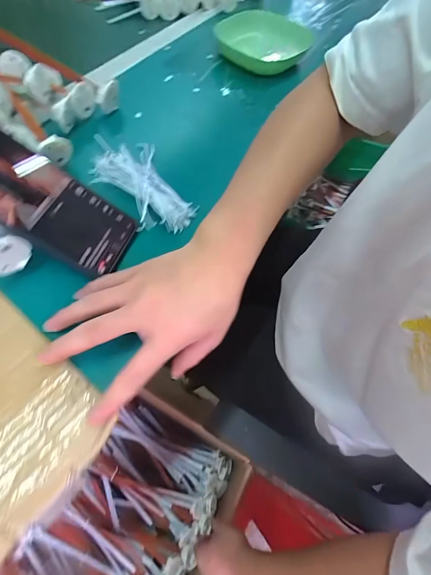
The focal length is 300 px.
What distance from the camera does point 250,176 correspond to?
284mm

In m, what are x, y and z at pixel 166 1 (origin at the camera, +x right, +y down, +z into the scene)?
(-0.090, -0.518, 0.540)

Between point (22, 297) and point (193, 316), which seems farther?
point (22, 297)

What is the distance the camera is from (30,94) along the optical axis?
1.095 feet

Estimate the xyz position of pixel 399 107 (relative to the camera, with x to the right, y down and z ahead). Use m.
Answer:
(0.162, -0.159, 0.266)

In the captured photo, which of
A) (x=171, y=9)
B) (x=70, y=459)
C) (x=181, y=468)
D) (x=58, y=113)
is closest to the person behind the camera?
(x=70, y=459)

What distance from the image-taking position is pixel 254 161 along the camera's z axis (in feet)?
0.939

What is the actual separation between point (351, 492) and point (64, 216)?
1.453 ft

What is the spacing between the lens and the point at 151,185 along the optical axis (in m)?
0.326

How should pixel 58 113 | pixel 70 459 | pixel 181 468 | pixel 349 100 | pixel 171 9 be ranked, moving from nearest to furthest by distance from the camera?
pixel 70 459 → pixel 349 100 → pixel 58 113 → pixel 171 9 → pixel 181 468

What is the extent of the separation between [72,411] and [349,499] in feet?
1.109

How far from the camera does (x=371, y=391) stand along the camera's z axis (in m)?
0.292

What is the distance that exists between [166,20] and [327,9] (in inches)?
12.83

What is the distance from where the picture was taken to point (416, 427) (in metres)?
0.224

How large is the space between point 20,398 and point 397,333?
0.295m

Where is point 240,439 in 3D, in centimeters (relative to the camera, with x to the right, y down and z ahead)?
(3.1, 18.8, 36.4)

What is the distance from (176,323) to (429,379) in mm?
180

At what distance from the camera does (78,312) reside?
9.35 inches

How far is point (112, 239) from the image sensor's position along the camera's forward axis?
287mm

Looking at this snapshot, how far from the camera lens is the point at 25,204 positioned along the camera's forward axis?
0.251m

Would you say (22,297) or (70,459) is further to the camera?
(22,297)

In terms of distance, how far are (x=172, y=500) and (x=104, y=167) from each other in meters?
0.669

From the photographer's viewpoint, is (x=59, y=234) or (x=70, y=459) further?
(x=59, y=234)
